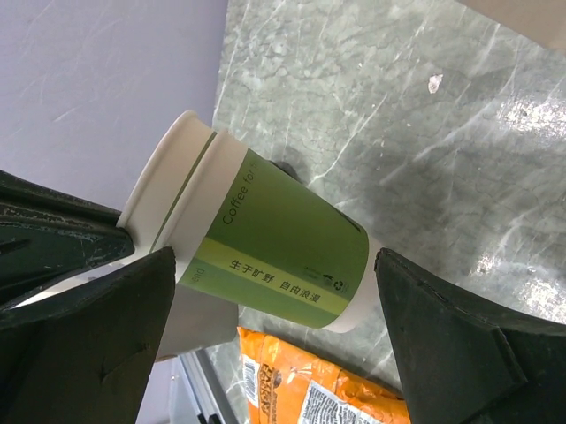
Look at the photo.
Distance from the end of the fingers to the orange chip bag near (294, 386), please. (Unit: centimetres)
17.0 centimeters.
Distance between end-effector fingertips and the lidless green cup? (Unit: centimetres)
0.9 centimeters.
